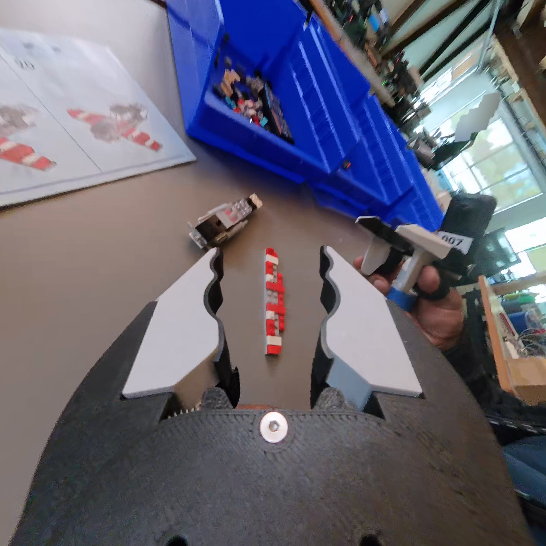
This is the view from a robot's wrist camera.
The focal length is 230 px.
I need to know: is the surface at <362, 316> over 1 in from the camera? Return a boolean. true
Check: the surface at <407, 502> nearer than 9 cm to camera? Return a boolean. true
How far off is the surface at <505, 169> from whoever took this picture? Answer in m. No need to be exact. 5.00 m
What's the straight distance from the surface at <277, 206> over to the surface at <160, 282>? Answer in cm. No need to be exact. 19 cm
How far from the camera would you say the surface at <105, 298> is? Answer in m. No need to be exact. 0.15 m
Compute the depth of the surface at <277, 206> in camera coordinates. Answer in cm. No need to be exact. 31 cm
